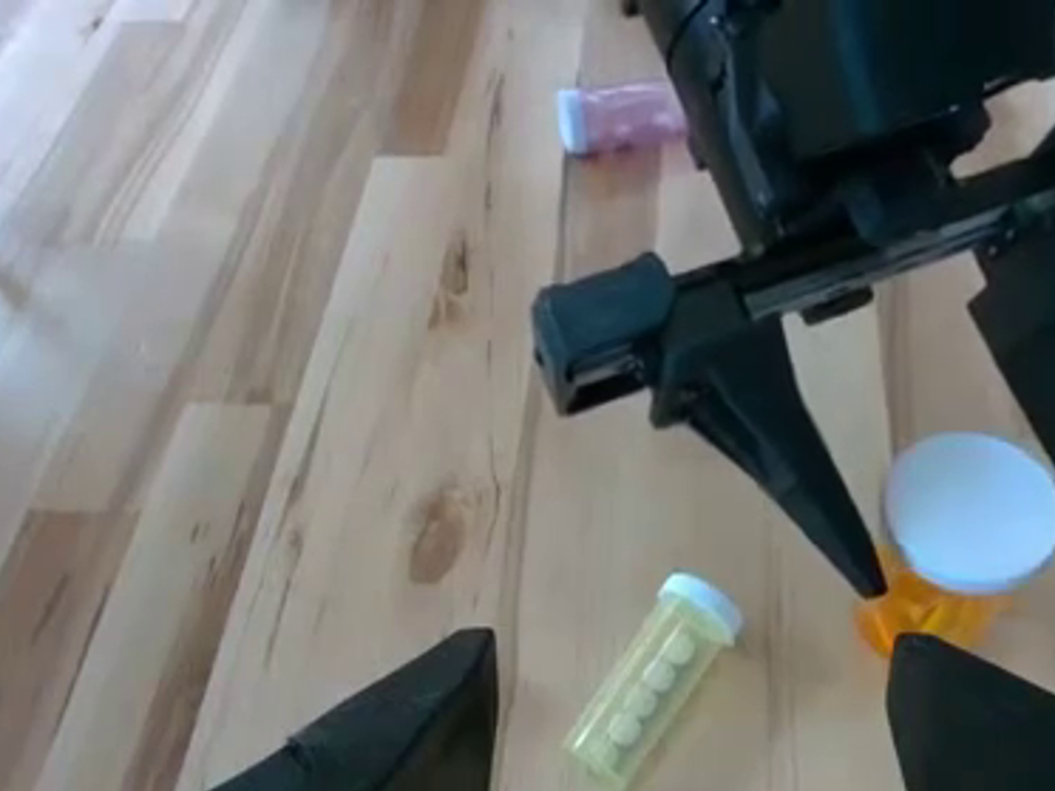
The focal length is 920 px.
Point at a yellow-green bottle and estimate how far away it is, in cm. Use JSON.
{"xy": [650, 681], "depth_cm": 28.3}
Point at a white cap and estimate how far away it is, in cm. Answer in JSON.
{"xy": [971, 525], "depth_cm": 23.1}
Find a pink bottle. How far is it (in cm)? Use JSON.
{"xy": [622, 114], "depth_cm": 40.2}
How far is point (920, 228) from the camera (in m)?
0.23
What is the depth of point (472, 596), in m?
0.30
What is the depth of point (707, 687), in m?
0.28
